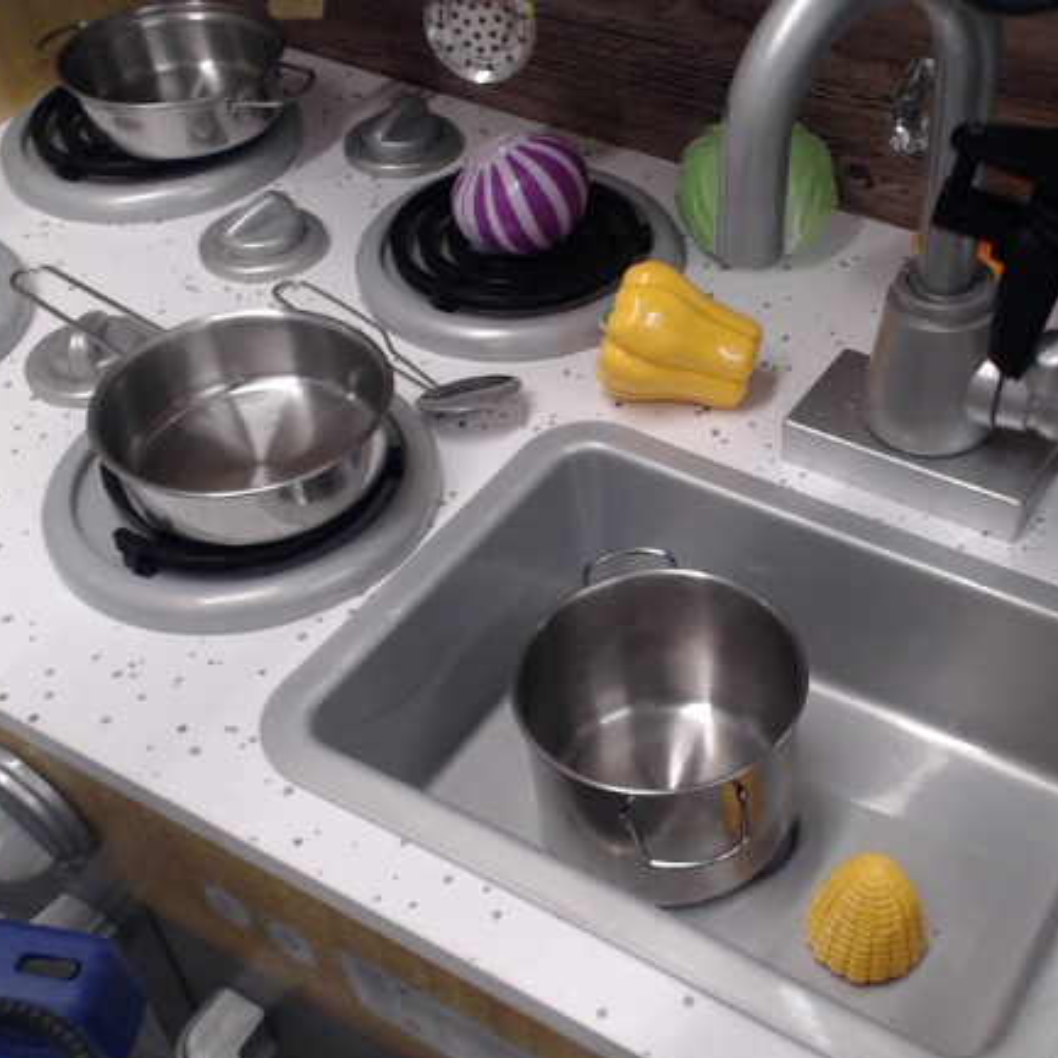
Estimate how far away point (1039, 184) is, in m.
0.396
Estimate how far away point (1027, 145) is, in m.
0.403
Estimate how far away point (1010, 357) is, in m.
0.435
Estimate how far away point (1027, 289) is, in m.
0.415
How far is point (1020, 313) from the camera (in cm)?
42.2
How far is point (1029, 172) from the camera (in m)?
0.395
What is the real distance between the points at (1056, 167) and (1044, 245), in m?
0.021
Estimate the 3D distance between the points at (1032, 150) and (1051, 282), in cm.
3.6
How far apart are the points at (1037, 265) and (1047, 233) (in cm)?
0.9
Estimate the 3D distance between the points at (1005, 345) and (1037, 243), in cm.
3.7
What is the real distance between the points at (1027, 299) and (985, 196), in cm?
3.1
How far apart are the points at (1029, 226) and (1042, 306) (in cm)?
2.4
